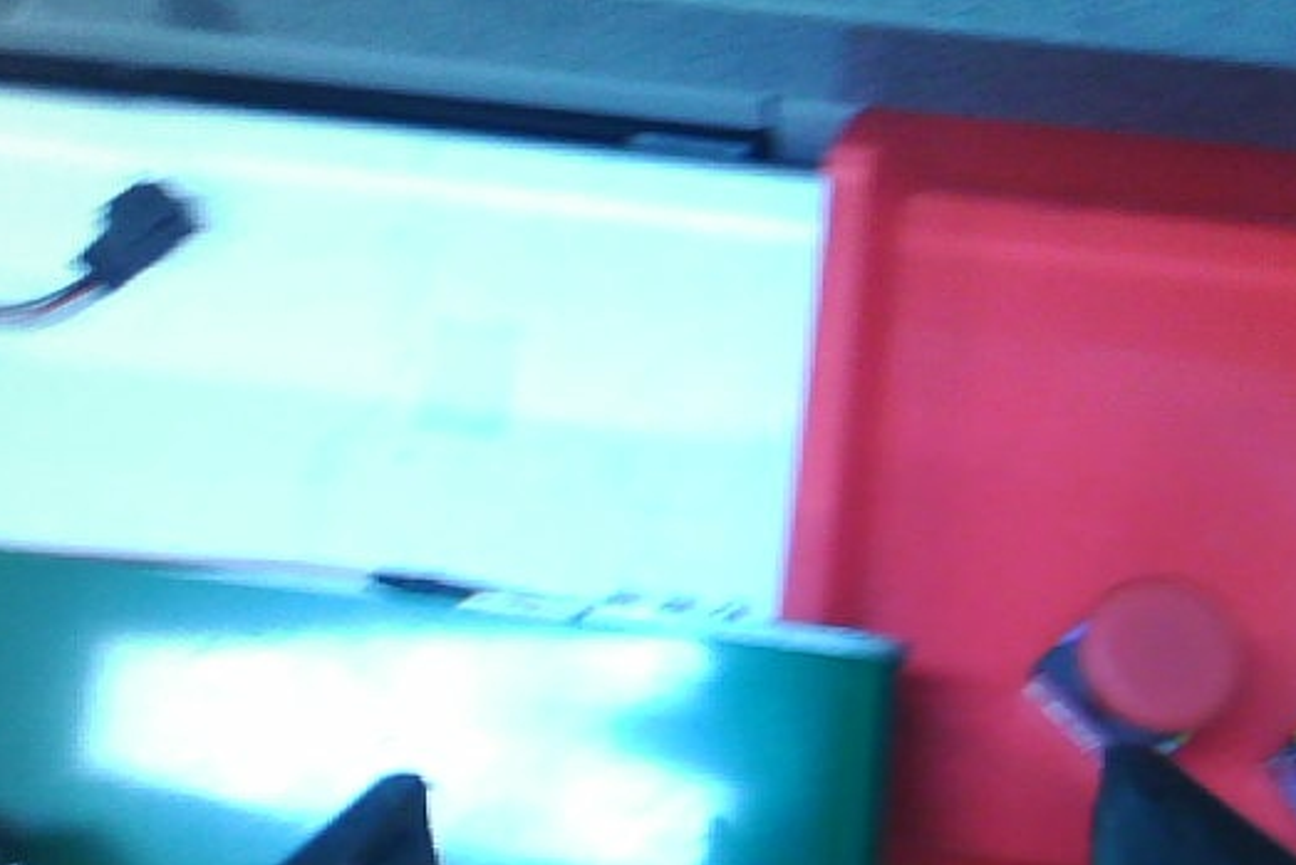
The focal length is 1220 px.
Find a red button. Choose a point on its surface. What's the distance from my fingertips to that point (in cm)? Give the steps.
Where the fingertips would meet: at (786, 856), depth ≈ 11.7 cm
Red button: at (1163, 648), depth ≈ 29.0 cm
Forward = object depth − fingertip depth = 29.0 − 11.7 = 17.3 cm
Right of the fingertips ≈ 9.4 cm
Down from the fingertips ≈ -0.2 cm
Straight-line distance = √(forward² + right² + down²) = √(17.3² + 9.4² + (-0.2)²) = 19.7 cm
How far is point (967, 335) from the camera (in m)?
0.393
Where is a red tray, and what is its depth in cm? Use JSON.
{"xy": [1255, 375], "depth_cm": 38.6}
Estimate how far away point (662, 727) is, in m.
0.299
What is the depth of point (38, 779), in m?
0.303
